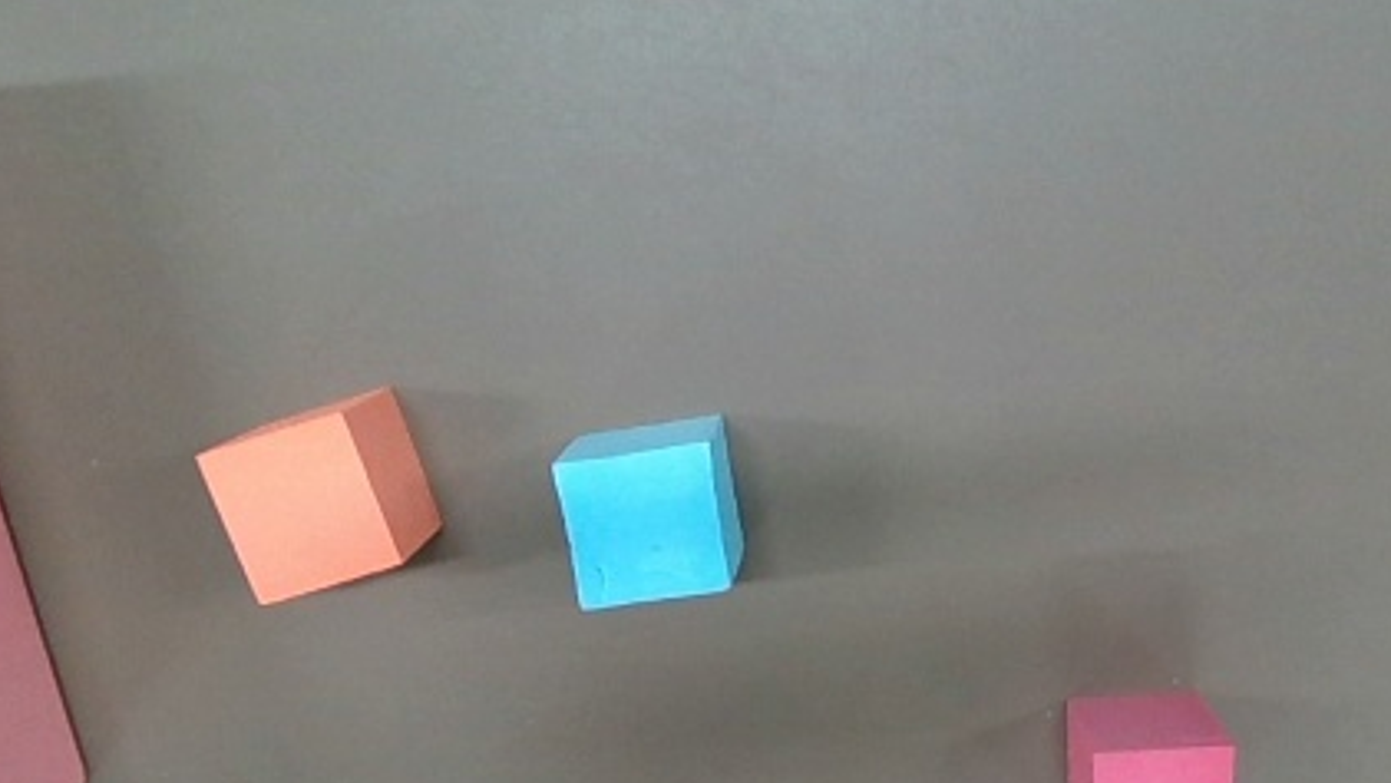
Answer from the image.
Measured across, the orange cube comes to 0.080 metres.
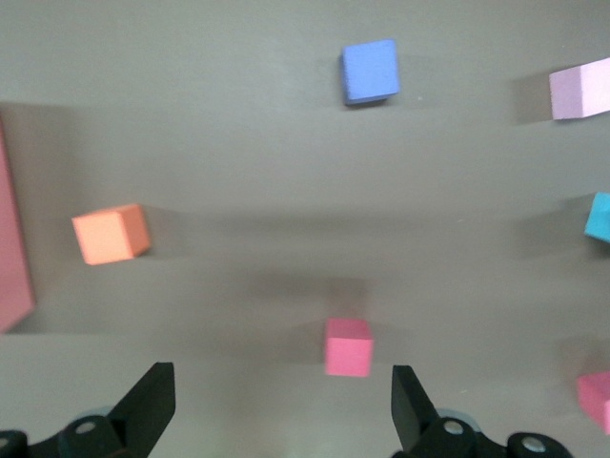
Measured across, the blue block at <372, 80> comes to 0.063 metres.
